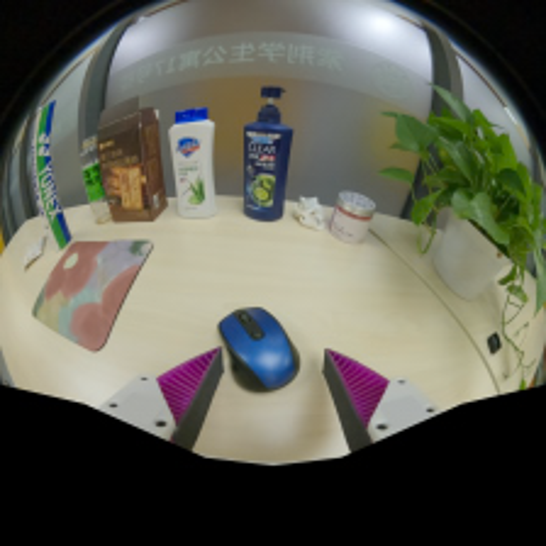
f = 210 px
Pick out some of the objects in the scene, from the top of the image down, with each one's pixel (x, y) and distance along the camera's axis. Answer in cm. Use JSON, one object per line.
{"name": "brown box", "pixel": [127, 132], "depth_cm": 22.8}
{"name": "white body wash bottle", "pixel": [191, 137], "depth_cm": 26.4}
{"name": "blue shampoo bottle", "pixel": [266, 140], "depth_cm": 27.1}
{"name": "crumpled white tissue", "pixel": [308, 210], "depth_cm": 36.5}
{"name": "glass jar", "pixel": [352, 215], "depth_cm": 31.7}
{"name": "blue computer mouse", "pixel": [264, 357], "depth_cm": 16.5}

